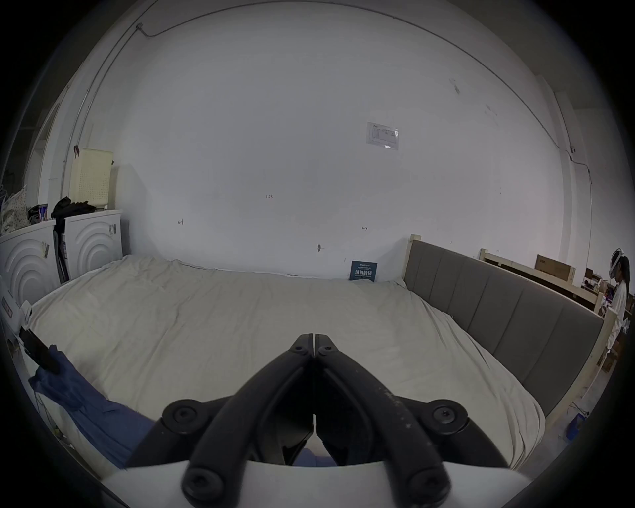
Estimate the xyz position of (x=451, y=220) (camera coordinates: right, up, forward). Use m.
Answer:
(1.029, 0.259, 1.193)

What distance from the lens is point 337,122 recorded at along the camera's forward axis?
1.01 meters

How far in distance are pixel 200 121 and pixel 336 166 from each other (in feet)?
3.37

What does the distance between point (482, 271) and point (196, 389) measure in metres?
0.95

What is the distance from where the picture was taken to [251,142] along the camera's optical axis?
1005 millimetres

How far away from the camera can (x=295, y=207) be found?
43.99 inches

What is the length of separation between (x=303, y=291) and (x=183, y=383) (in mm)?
676

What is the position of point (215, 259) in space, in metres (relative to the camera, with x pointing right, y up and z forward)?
(-0.693, -0.035, 1.150)

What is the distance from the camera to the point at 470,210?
118.2cm

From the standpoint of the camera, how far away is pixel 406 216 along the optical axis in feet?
3.83

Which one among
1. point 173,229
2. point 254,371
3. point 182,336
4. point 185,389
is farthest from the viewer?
point 173,229

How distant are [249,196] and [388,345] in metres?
1.07

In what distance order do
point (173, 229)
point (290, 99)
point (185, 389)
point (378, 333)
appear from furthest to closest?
1. point (173, 229)
2. point (290, 99)
3. point (378, 333)
4. point (185, 389)

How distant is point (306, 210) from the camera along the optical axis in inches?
44.28

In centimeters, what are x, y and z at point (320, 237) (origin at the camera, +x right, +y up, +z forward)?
(1.5, 10.3, 116.7)

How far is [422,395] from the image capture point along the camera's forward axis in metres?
0.33

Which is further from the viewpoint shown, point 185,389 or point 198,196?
point 198,196

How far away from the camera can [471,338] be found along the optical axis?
47.9 cm

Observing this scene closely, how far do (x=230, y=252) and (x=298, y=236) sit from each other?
464 millimetres

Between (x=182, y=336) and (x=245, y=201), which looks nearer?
(x=182, y=336)

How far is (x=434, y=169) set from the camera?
1103 mm

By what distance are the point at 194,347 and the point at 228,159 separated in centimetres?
108.5

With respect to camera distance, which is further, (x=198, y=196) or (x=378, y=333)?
(x=198, y=196)
